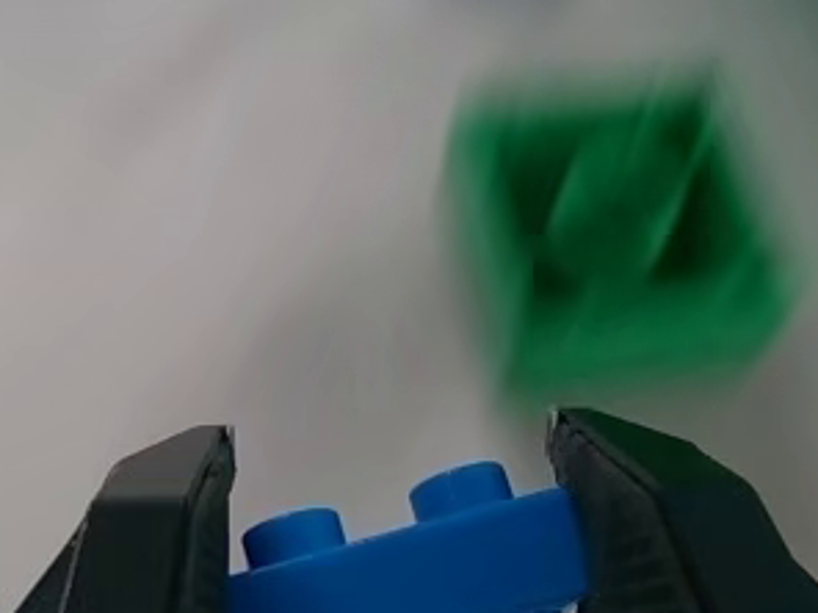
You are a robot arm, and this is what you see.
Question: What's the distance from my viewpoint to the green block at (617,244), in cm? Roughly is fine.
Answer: 14 cm

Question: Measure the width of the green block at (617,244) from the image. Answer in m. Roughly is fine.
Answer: 0.04 m

